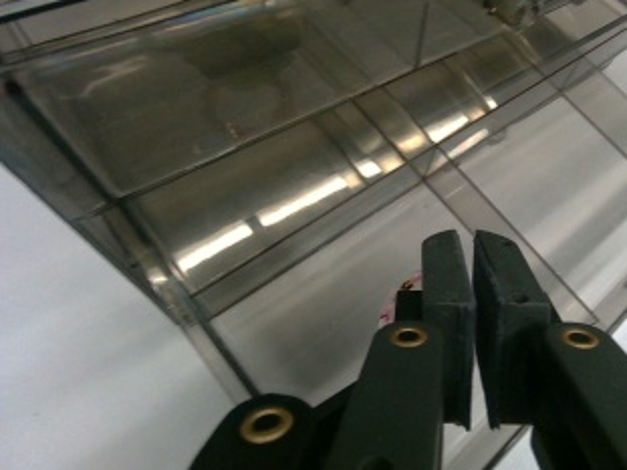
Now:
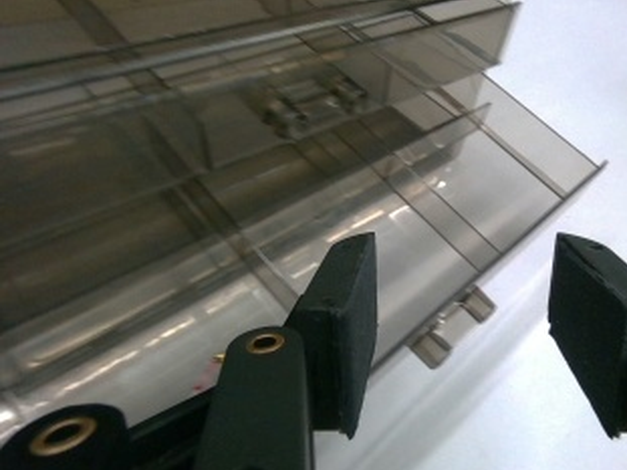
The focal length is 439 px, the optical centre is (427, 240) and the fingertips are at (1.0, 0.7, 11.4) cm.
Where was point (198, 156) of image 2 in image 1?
[411, 47]
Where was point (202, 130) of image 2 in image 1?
[425, 10]
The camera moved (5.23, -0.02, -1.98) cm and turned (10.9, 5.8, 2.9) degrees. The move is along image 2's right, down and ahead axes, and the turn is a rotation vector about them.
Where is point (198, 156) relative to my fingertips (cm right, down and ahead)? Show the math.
In image 1: (411, 47)
Lens distortion: small
Corrected for the turn = (411, 47) rotated by (-10.9, -5.8, -2.9) degrees = (361, 141)
Parallax in x = 361 - 198 = 163 px
Pixels from centre = 361 - 427 = -66 px
Depth = (focal length × move right - pixels from centre × move ahead) / parallax = (439 × 5.23 - (-66) × (-1.98)) / 163 = (2295.97 - 130.68) / 163 = 2165.29 / 163 = 13.3 cm
Right of the camera = (x - centre x) × depth / focal length = (198 - 427) × 13.3 / 439 = -6.9 cm
Down from the camera = (y - centre y) × depth / focal length = (156 - 240) × 13.3 / 439 = -2.5 cm
From the fingertips = (right, down, depth) - fingertips = (-6.9, -2.5, 13.3) - (1.0, 0.7, 11.4) = (-7.9, -3.2, 1.9) cm
If I closed now, would that point be between the fingertips? no
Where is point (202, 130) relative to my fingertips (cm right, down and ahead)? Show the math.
In image 1: (425, 10)
Lens distortion: small
Corrected for the turn = (425, 10) rotated by (-10.9, -5.8, -2.9) degrees = (373, 108)
Parallax in x = 373 - 202 = 171 px
Pixels from centre = 373 - 427 = -54 px
Depth = (focal length × move right - pixels from centre × move ahead) / parallax = (439 × 5.23 - (-54) × (-1.98)) / 171 = (2295.97 - 106.92) / 171 = 2189.05 / 171 = 12.8 cm
Right of the camera = (x - centre x) × depth / focal length = (202 - 427) × 12.8 / 439 = -6.6 cm
Down from the camera = (y - centre y) × depth / focal length = (130 - 240) × 12.8 / 439 = -3.2 cm
From the fingertips = (right, down, depth) - fingertips = (-6.6, -3.2, 12.8) - (1.0, 0.7, 11.4) = (-7.6, -3.9, 1.4) cm
If I closed now, would that point be between the fingertips? no
